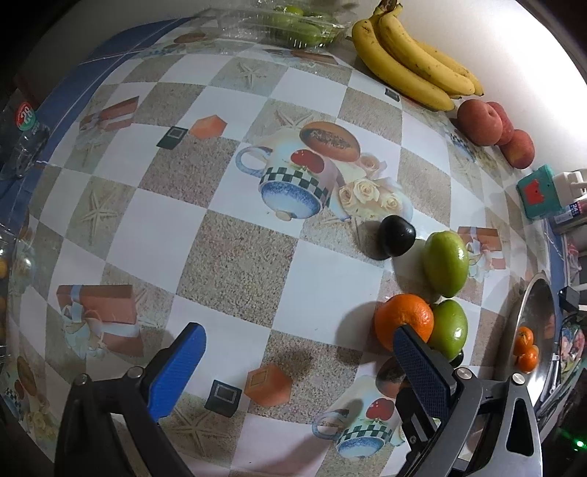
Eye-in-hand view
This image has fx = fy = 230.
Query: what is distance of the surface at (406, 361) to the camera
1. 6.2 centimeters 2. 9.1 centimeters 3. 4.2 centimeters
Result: 2
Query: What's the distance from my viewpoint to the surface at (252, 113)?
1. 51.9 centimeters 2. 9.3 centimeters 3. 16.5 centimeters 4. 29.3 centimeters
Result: 3
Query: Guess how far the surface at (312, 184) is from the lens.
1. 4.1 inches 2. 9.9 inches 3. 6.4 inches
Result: 3
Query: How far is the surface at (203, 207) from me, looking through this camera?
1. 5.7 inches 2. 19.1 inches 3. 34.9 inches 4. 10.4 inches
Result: 1
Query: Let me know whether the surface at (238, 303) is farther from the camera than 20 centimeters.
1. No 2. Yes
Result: 1
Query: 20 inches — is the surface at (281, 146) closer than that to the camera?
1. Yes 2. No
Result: 1
